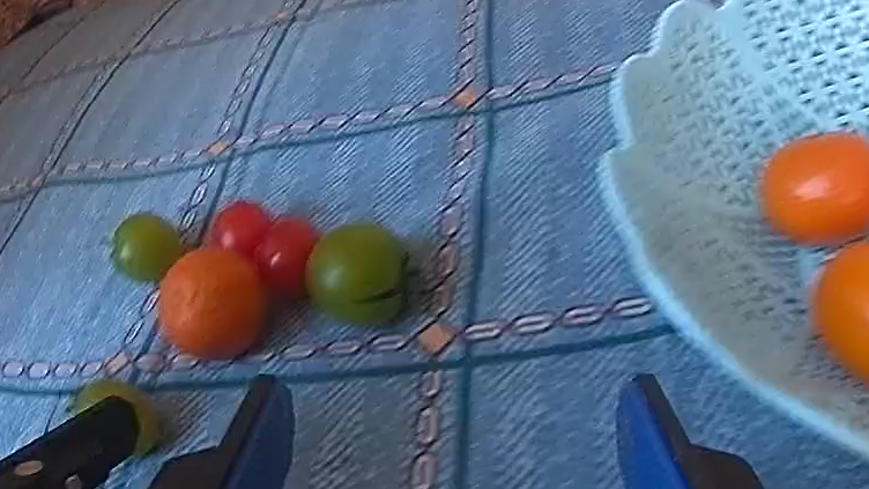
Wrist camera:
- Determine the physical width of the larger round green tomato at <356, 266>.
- The breadth of the larger round green tomato at <356, 266> is about 3.2 centimeters.
